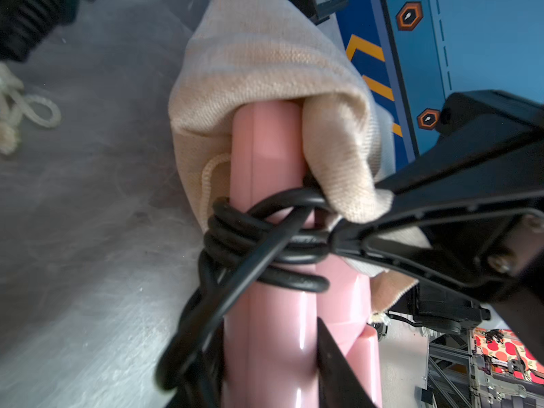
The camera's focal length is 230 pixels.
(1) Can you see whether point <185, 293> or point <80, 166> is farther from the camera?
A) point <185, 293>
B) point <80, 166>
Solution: A
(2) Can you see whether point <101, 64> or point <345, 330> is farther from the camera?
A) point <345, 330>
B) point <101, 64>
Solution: B
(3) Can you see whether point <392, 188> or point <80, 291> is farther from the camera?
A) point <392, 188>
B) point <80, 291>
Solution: B
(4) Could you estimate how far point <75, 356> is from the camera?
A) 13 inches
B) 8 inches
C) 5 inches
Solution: C
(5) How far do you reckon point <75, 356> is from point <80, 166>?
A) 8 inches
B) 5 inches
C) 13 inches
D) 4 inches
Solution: D
